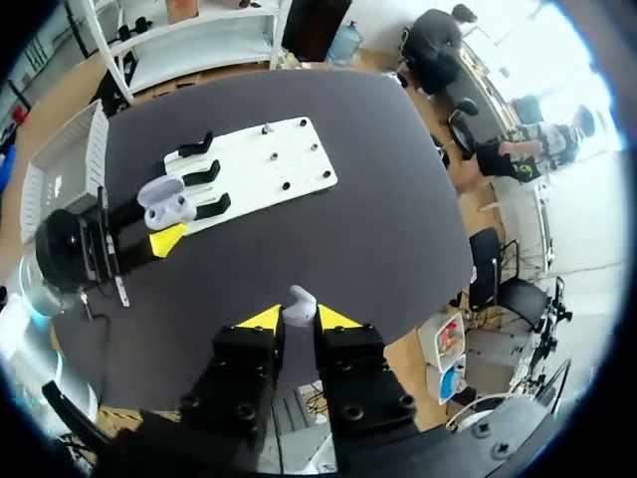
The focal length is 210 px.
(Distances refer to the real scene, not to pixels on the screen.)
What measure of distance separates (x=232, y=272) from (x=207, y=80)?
4.994ft

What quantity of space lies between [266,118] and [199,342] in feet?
1.433

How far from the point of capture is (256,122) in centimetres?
36.8

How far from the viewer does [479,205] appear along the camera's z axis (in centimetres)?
166.3

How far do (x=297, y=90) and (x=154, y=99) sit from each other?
0.344 meters

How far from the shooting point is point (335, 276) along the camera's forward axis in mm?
362

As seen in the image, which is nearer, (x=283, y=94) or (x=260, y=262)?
(x=260, y=262)

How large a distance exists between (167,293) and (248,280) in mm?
146

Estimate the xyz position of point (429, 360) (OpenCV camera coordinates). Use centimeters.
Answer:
(85.2, 88.8, 106.7)

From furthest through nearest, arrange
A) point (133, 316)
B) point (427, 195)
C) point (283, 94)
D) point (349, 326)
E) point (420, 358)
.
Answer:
point (420, 358), point (427, 195), point (283, 94), point (133, 316), point (349, 326)

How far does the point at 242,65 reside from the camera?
1.185 metres

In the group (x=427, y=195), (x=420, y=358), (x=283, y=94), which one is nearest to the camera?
(x=283, y=94)

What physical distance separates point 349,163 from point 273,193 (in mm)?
169

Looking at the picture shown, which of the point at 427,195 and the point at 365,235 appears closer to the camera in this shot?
the point at 365,235

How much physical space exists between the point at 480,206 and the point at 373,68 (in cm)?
180.4

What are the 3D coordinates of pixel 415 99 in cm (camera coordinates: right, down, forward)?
(115.1, -140.5, 166.6)

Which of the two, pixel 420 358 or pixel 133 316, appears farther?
pixel 420 358

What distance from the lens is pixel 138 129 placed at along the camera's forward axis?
11.98 inches

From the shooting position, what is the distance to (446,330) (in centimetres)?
104.7

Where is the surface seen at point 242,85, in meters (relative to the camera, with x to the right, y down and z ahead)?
(-0.144, -0.333, 0.375)

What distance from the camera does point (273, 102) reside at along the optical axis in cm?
38.5

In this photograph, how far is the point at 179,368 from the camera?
26.7 centimetres

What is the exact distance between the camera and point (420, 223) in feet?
1.403
